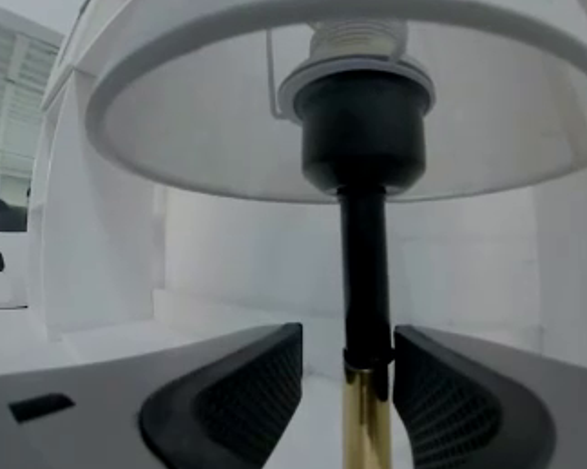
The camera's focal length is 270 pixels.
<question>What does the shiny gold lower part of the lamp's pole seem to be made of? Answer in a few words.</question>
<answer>Brass or gold-coloured metal</answer>
<question>depth of the spot at column 502, row 254
In inches, please. Format: JSON</question>
<answer>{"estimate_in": 9.6}</answer>
<question>I'm trying to tell which is farther from the camera, the black stem at pixel column 361, row 267 or the spot at column 538, row 218. Format: JSON</question>
<answer>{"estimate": "spot at column 538, row 218"}</answer>
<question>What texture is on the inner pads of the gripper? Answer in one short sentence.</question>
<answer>The pads have a raised grid-like texture.</answer>
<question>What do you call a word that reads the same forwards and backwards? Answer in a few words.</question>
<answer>A palindrome</answer>
<question>The spot at column 267, row 335 is how far from the camera (inches)? Format: JSON</question>
<answer>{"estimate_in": 4.1}</answer>
<question>Give me the range from the camera to the spot at column 357, row 419. In inches, please. Format: JSON</question>
<answer>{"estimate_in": 3.9}</answer>
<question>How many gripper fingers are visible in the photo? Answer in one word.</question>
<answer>Two</answer>
